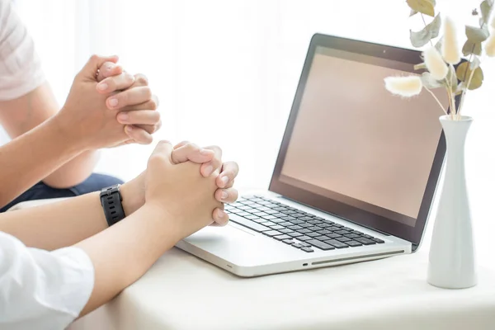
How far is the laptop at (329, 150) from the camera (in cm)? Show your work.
Opposite edges: (177, 245), (419, 245)
Actual size: about 24.9 cm
Size in pixels = 419 - 177 = 242 px
Focal length: about 1320 px
Depth = focal length * actual size / size in pixels = 1320 * 24.9 / 242 = 135.8 cm
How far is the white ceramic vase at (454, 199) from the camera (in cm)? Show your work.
Opposite edges: (450, 115), (449, 288)
Actual size: about 15.3 cm
Size in pixels = sqrt((450 - 449)^2 + (288 - 115)^2) = 173 px
Depth = focal length * actual size / size in pixels = 1320 * 15.3 / 173 = 116.7 cm
